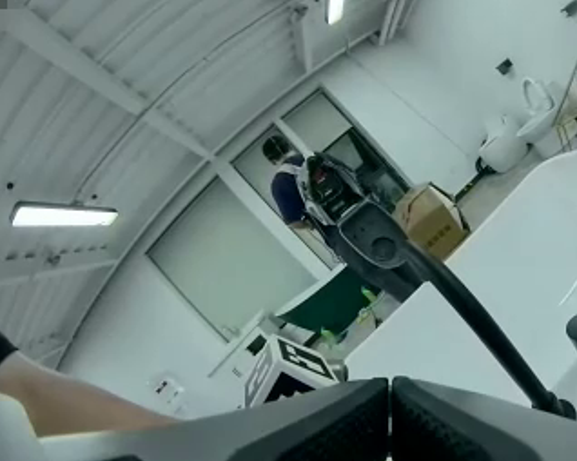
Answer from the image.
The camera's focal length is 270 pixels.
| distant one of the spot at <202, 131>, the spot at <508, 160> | spot at <202, 131> |
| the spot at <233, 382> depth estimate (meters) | 3.24 |
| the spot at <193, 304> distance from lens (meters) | 3.95 |
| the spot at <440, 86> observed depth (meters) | 3.29 |
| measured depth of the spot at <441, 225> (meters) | 2.14 |
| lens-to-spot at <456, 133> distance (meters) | 3.24 |
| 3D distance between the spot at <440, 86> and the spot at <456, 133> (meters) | 0.75 |
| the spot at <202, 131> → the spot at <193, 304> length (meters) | 2.23 |
